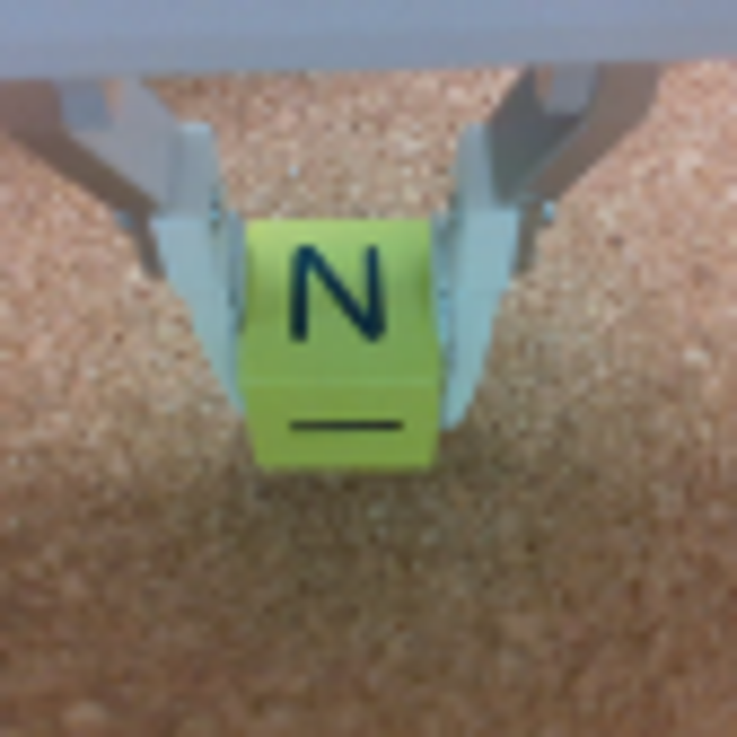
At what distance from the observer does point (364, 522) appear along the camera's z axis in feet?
0.633

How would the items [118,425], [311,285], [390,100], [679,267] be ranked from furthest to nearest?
[390,100] → [679,267] → [118,425] → [311,285]

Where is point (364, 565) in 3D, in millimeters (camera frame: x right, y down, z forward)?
(-3, 40, 188)

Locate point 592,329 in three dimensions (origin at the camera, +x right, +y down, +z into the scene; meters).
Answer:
(0.050, -0.010, 0.217)

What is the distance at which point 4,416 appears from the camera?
0.677ft

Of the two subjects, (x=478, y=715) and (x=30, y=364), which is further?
(x=30, y=364)

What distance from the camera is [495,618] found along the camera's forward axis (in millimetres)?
182

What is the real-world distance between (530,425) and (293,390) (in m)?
0.063

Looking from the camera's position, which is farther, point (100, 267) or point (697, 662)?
point (100, 267)

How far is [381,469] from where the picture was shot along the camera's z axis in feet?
0.650

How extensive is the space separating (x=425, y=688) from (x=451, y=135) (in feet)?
0.475

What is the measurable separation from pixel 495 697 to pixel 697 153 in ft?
0.499

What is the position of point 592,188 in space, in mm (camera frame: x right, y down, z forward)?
(56, -47, 239)

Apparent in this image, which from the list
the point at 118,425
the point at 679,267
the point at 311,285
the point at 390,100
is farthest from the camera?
the point at 390,100

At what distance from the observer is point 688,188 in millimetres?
239

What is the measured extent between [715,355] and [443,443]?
67mm

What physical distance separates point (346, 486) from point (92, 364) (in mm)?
67

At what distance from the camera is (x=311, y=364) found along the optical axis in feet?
0.542

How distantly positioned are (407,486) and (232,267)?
6.2 cm

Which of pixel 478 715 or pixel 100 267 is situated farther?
pixel 100 267

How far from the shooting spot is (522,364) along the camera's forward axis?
0.212 meters

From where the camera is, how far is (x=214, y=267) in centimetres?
15.3

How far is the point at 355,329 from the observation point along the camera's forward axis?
168 millimetres
